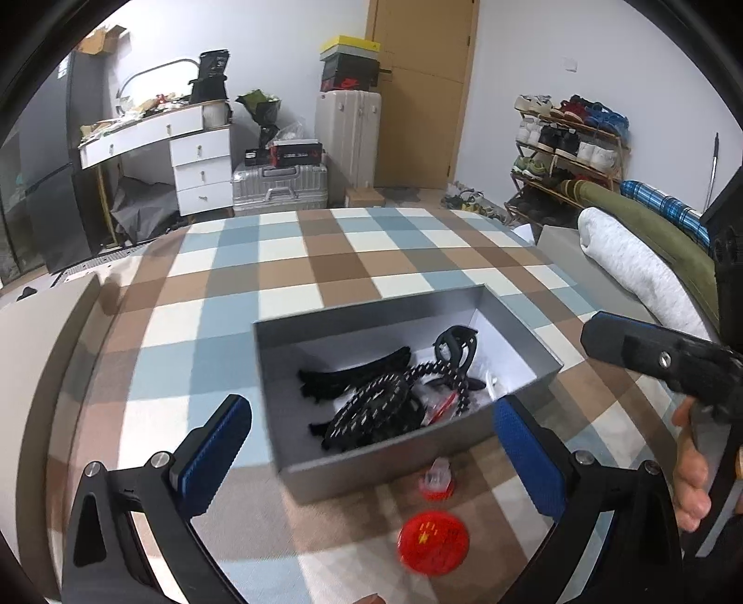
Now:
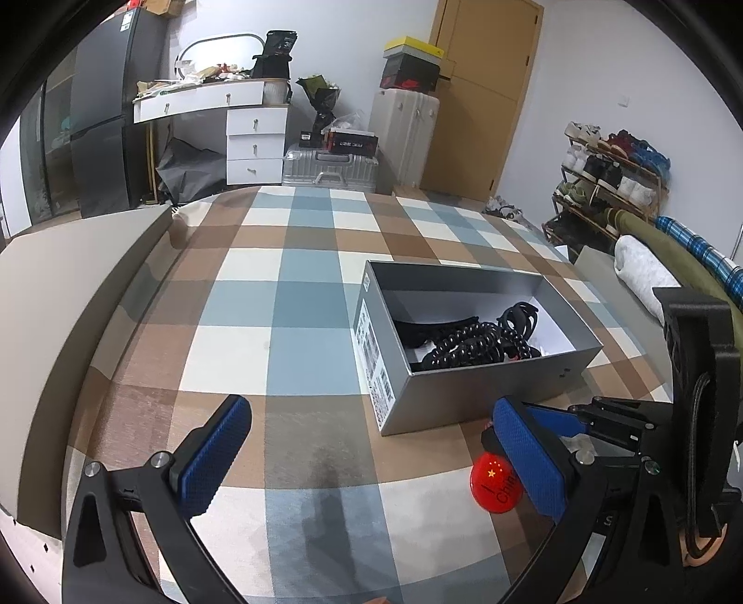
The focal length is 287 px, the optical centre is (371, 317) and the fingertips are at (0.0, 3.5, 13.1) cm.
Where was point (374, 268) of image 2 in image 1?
[259, 331]
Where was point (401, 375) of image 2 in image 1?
[284, 468]
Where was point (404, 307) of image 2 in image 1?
[316, 357]
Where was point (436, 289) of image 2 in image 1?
[351, 329]
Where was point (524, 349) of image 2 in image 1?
[460, 385]
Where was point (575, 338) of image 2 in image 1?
[528, 356]
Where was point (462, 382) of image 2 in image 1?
[360, 462]
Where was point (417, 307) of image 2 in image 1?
[333, 352]
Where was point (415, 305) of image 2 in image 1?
[329, 351]
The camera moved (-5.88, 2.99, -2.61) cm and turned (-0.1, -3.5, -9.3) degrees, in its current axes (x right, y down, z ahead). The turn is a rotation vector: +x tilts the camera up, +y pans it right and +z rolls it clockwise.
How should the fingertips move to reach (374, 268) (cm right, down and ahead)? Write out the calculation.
Same point in image 1: (259, 331)
Lens distortion: small
Corrected for the turn = (259, 331) rotated by (0.1, 3.5, 9.3) degrees = (278, 314)
Shift in x = 278 - 374 = -96 px
Pixels from centre = 278 - 371 = -93 px
Depth = (focal length * move right - pixels from centre * move ahead) / shift = (287 * (-5.88) - (-93) * (-2.61)) / (-96) = (-1687.56 - 242.73) / (-96) = -1930.29 / (-96) = 20.1 cm
Right of the camera = (x - centre x) * depth / focal length = (374 - 371) * 20.1 / 287 = 0.2 cm
Down from the camera = (y - centre y) * depth / focal length = (268 - 317) * 20.1 / 287 = -3.4 cm
From the fingertips = (right, down, depth) - fingertips = (0.2, -3.4, 20.1) - (0.0, 3.5, 13.1) = (0.2, -6.9, 7.0) cm
Between the fingers? no
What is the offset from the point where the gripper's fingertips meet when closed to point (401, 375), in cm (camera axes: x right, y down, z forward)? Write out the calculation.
Same point in image 1: (284, 468)
Lens distortion: too large to triangulate
Depth ~ 13.4 cm
Right of the camera = (x - centre x) * depth / focal length = (401 - 371) * 13.4 / 287 = 1.4 cm
Down from the camera = (y - centre y) * depth / focal length = (375 - 317) * 13.4 / 287 = 2.7 cm
From the fingertips = (right, down, depth) - fingertips = (1.4, 2.7, 13.4) - (0.0, 3.5, 13.1) = (1.4, -0.8, 0.3) cm
Between the fingers? maybe
